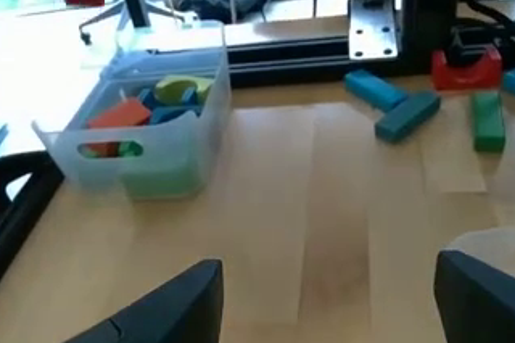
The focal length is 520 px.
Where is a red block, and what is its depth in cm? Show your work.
Location: (478, 76)
Opposite edges: (431, 71), (500, 67)
Size in pixels = sqrt((500 - 431)^2 + (71 - 67)^2) = 69 px
Physical size ≈ 6.5 cm
Depth = focal length * physical size / size in pixels = 520 * 6.5 / 69 = 49.0 cm
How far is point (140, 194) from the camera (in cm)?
45.7
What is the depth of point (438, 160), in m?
0.446
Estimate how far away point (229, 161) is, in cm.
49.0
